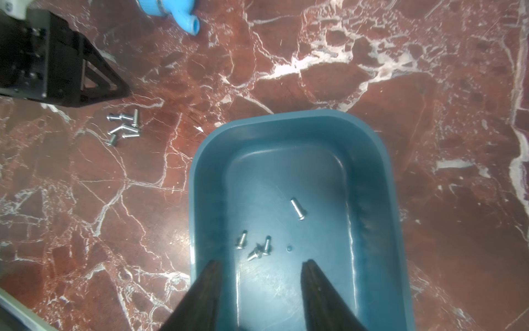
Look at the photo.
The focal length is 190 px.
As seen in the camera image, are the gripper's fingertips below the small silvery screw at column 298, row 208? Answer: Yes.
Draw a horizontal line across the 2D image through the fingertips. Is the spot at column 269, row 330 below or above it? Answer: In the 2D image, the spot at column 269, row 330 is below the fingertips.
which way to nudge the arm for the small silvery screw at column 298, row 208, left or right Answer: Right, as far as I can tell.
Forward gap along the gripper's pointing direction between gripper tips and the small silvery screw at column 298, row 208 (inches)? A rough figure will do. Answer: About 4 inches.
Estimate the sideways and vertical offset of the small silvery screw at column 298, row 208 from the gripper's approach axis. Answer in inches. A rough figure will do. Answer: The gripper should go 2 inches to the right and 2 inches down.
